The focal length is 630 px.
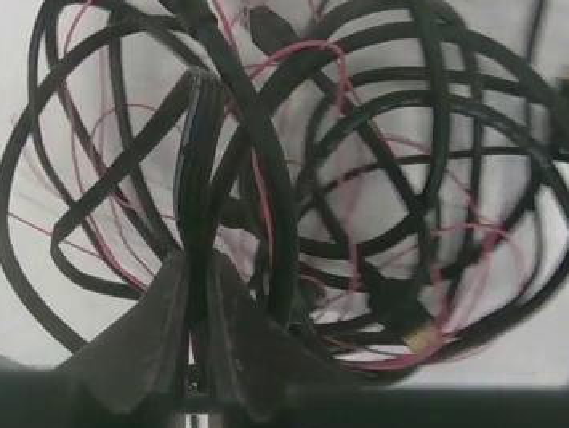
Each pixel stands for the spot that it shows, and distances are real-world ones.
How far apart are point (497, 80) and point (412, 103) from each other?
0.032 meters

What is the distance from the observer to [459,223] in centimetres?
26.5

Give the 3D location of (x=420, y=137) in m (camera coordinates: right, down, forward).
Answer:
(0.055, -0.032, 0.265)

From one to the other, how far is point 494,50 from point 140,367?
198 mm

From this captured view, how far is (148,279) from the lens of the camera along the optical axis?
0.121m

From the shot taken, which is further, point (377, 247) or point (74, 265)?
point (74, 265)

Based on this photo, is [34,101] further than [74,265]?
No

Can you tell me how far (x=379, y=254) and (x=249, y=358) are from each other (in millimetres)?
186

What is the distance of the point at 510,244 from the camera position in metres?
0.266

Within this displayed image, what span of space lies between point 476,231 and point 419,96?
6.2 centimetres

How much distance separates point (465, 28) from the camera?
0.791 ft

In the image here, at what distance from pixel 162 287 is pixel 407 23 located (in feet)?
0.549

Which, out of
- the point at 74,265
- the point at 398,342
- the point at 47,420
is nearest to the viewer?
the point at 47,420

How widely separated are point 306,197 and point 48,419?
0.224 metres

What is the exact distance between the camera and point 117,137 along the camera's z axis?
28.3 centimetres

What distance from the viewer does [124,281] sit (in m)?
0.298

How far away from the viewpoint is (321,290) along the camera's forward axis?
0.866 ft

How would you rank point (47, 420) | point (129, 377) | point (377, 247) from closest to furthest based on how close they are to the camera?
point (47, 420), point (129, 377), point (377, 247)

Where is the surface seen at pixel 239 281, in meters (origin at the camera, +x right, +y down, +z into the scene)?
(-0.009, 0.013, 0.123)

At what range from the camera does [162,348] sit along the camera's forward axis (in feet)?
0.284

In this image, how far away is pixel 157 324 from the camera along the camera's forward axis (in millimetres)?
99

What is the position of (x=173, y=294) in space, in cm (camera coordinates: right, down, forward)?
(-2.0, 1.5, 11.3)

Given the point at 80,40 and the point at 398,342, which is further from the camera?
the point at 80,40
